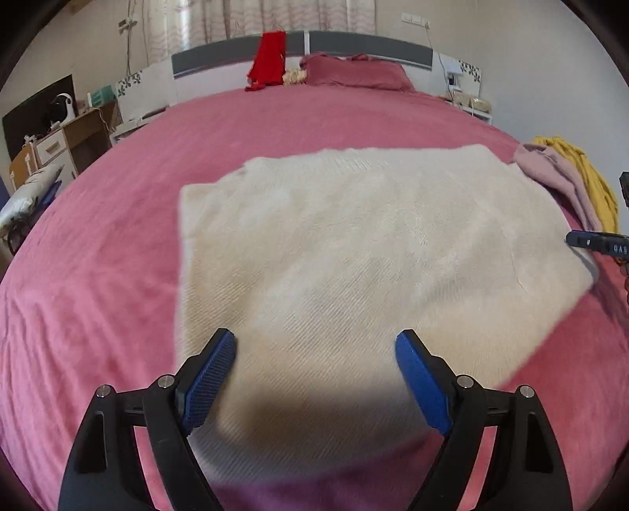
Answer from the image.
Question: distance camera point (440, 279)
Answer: About 13.7 cm

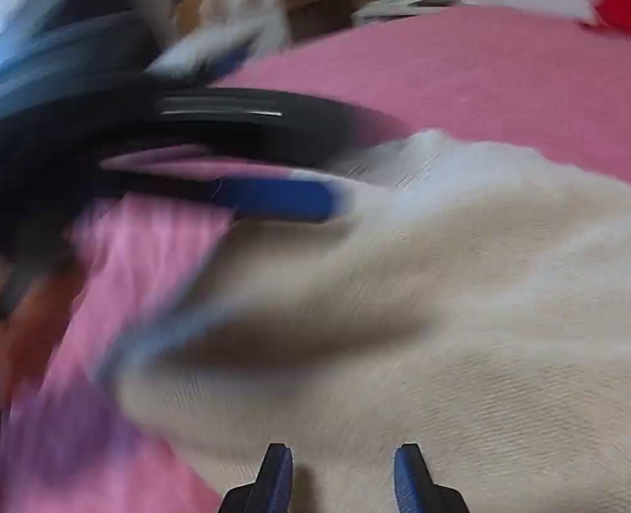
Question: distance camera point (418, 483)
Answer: About 8.5 cm

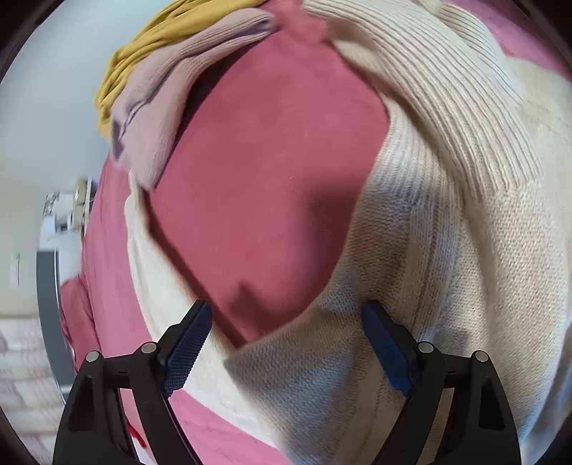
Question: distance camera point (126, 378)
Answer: About 5.1 cm

